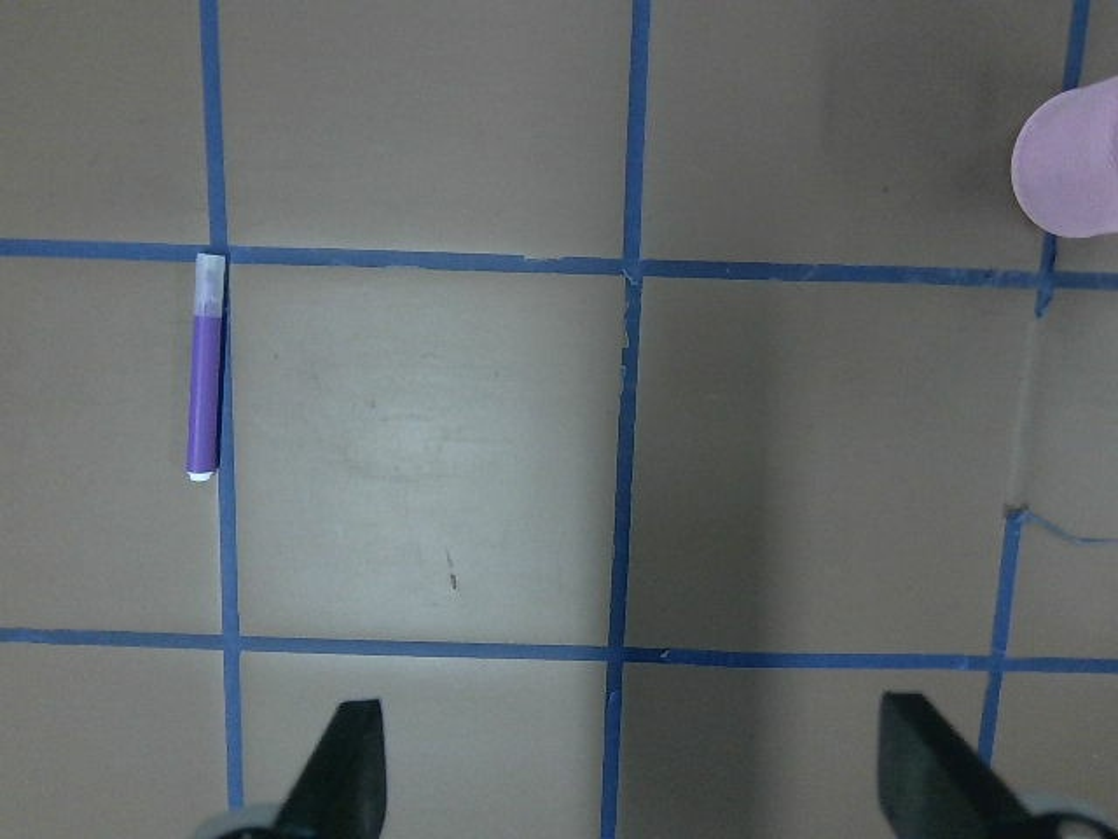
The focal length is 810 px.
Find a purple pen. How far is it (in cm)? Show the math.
Position in the image: (212, 266)
Opposite edges: (201, 480), (209, 254)
Size in the image = √((209 − 201)² + (480 − 254)²) = 226 px
Real size ≈ 13.2 cm
Distance from the camera = focal length × real size / size in the image = 810 × 13.2 / 226 = 47.3 cm
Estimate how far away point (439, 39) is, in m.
0.453
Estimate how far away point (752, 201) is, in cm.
46.7
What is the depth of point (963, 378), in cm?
48.3
